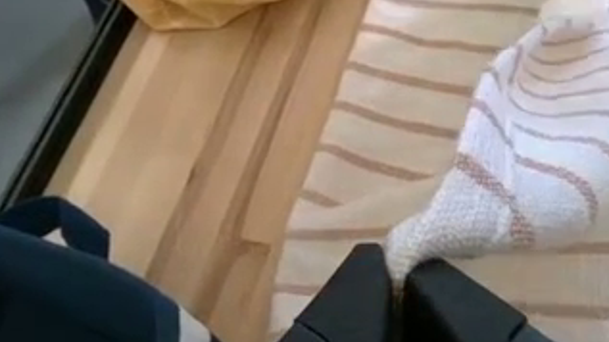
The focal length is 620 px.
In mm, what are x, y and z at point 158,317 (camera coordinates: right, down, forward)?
(-53, 54, 228)

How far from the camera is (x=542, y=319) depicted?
297mm

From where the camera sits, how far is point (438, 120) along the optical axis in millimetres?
359

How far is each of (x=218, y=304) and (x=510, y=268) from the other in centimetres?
17.5

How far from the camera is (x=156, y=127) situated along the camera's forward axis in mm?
487

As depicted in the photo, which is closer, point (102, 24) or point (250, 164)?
point (250, 164)

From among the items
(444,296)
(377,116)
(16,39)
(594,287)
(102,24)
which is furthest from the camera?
(16,39)

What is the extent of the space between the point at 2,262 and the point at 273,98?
205 mm

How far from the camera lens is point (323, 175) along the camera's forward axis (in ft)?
1.262

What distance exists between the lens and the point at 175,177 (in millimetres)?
450

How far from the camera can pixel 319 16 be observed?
1.536 ft

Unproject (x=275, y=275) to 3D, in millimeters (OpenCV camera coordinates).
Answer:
(-17, 63, 375)

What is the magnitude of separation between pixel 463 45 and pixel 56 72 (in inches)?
73.17

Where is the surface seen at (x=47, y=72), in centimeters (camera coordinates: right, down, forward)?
(-83.3, -32.0, 202.2)

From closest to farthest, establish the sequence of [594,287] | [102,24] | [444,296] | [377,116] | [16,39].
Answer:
[444,296], [594,287], [377,116], [102,24], [16,39]

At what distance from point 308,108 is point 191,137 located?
0.096 m

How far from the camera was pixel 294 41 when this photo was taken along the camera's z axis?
1.528 ft

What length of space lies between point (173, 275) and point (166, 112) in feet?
0.473

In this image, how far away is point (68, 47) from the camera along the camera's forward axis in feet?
6.681

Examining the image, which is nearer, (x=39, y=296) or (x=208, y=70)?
(x=39, y=296)

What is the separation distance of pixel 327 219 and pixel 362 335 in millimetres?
296

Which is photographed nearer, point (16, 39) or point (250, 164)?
point (250, 164)

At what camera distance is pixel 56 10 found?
7.187 ft
